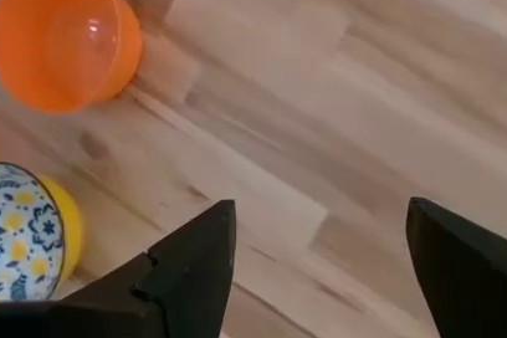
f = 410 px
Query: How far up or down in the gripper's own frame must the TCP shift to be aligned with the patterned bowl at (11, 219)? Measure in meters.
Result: Down 0.129 meters.
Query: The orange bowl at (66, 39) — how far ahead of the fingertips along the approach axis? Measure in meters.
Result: 0.262 meters.
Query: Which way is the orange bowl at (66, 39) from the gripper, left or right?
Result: Left.
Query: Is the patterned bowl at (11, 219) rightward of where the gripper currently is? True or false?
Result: False.
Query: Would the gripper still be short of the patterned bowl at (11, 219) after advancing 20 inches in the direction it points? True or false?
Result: False.
